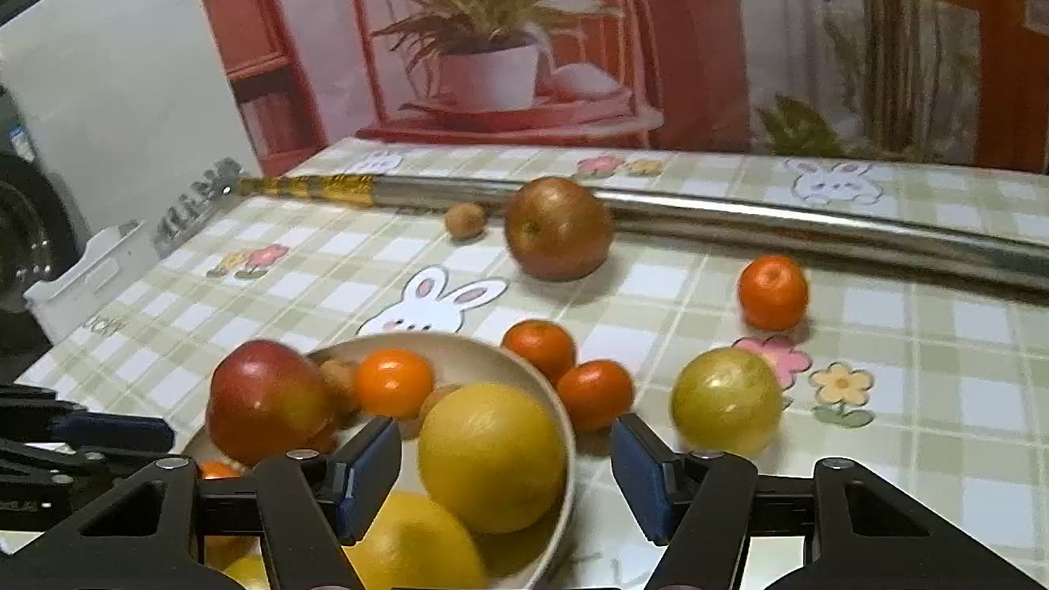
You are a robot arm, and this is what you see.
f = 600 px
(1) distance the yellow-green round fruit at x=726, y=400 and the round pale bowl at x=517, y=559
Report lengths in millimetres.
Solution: 100 millimetres.
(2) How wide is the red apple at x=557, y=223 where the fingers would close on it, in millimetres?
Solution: 65 millimetres.
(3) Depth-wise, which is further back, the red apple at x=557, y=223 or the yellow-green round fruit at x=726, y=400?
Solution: The red apple.
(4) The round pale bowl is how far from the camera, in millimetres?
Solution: 211 millimetres.
